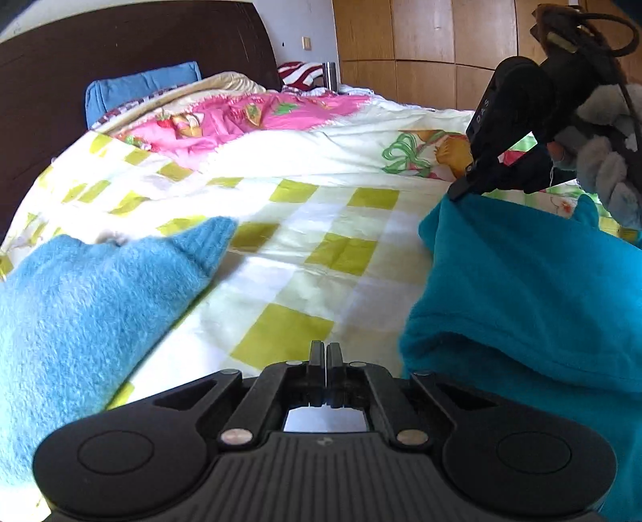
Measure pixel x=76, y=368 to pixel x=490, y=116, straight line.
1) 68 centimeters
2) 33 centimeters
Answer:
2)
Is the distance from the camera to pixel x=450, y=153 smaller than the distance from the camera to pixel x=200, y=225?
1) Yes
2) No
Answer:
2)
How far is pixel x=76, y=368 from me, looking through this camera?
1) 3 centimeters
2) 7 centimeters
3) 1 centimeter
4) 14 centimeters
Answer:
4)
